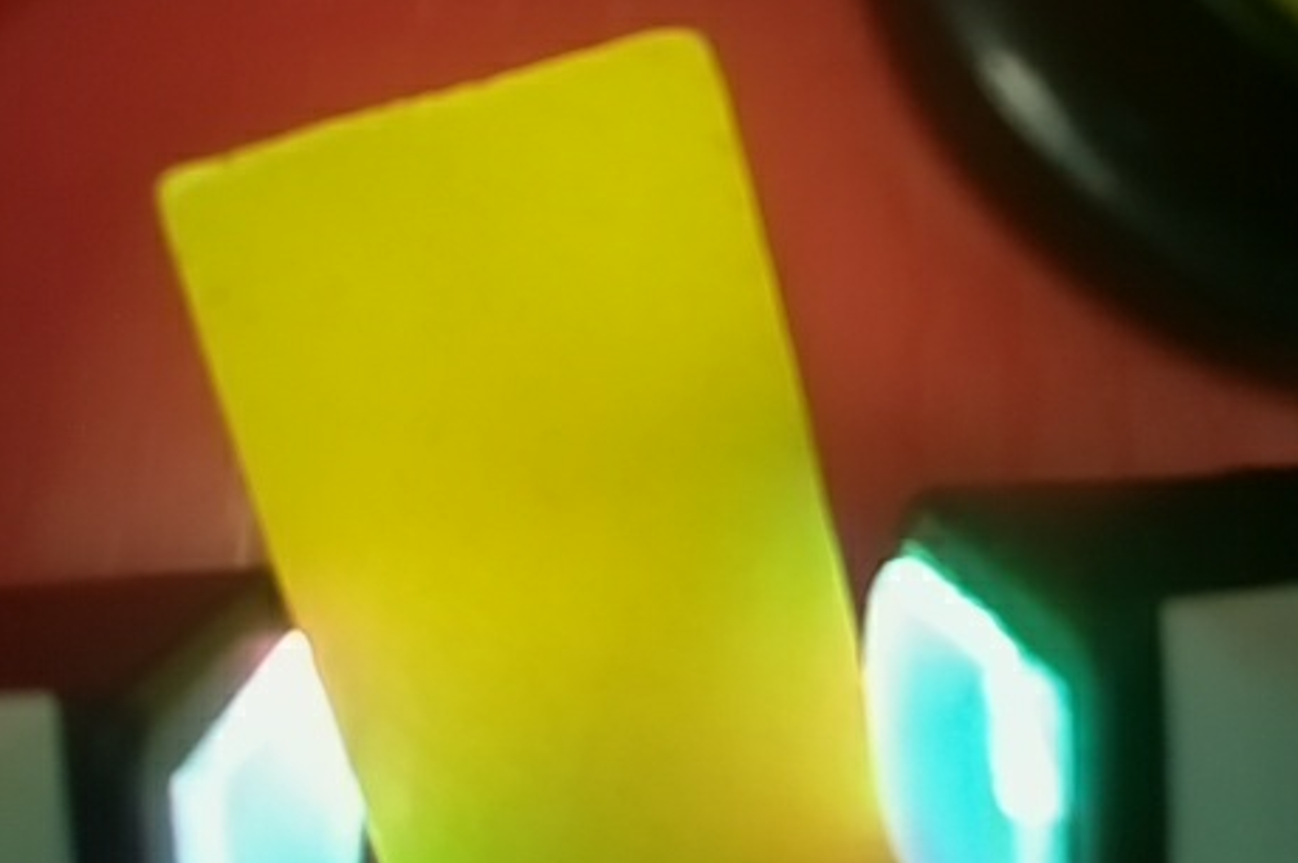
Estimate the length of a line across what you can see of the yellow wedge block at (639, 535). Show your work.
Actual size ≈ 3.3 cm
Opposite edges: (303, 629), (822, 485)
Size in pixels = √((822 - 303)² + (629 - 485)²) = 539 px
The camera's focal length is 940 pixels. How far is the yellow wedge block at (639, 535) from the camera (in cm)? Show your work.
Distance from the camera = focal length × actual size / size in pixels = 940 × 3.3 / 539 = 5.8 cm
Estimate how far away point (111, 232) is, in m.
0.072
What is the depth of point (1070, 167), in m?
0.065
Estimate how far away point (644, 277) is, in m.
0.055
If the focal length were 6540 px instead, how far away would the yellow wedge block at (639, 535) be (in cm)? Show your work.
Distance from the camera = focal length × actual size / size in pixels = 6540 × 3.3 / 539 = 40.0 cm
